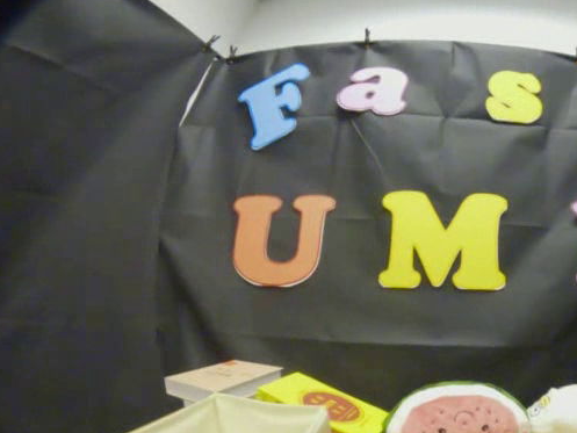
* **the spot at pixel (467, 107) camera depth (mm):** 1110
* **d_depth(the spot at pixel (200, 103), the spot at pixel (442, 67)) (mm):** 316
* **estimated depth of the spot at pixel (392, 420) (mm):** 594
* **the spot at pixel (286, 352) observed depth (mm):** 1031
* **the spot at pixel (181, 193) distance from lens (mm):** 1323
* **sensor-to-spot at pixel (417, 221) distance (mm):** 1029
